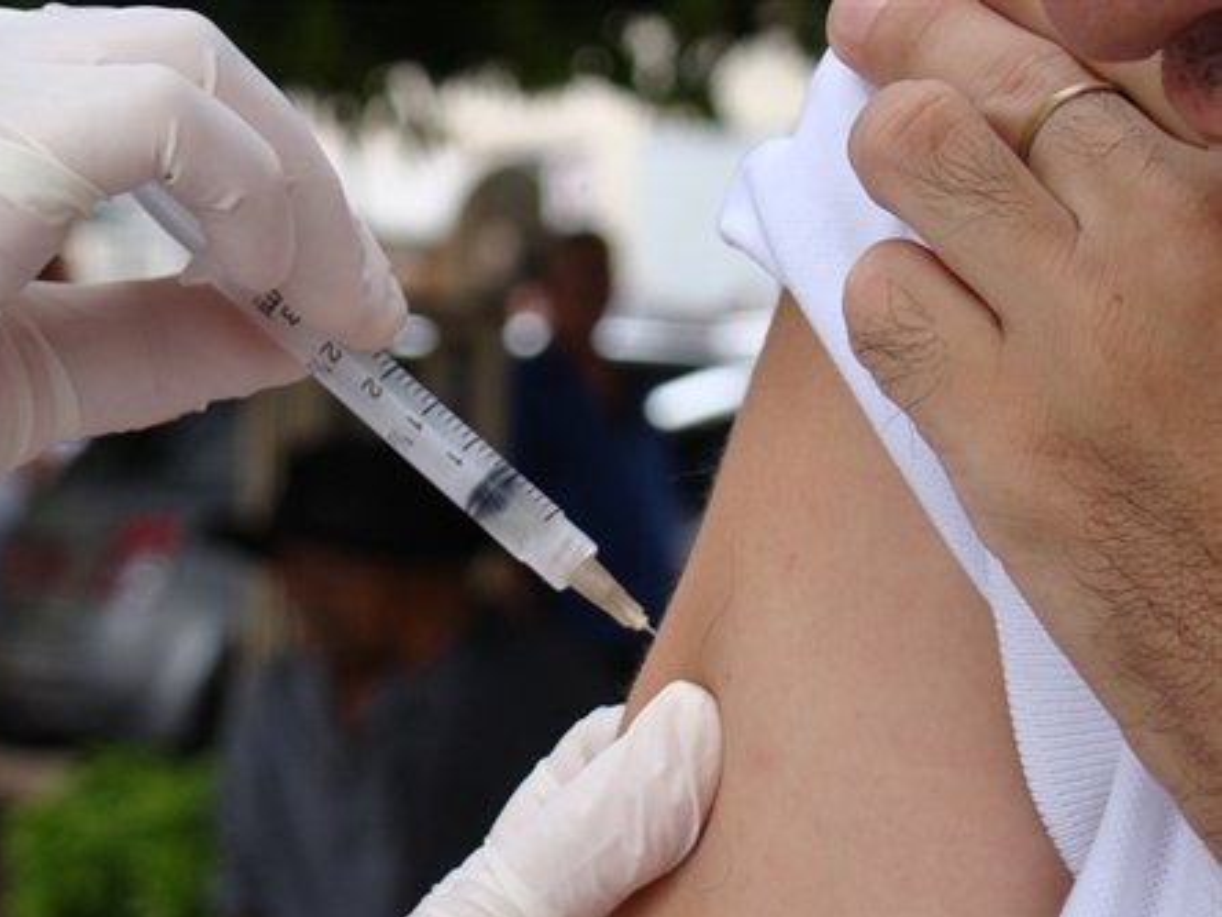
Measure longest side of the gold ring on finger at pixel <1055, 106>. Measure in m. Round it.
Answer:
Around 0.02 m
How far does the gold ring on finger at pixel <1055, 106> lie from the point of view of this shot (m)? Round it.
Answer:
Around 0.53 m
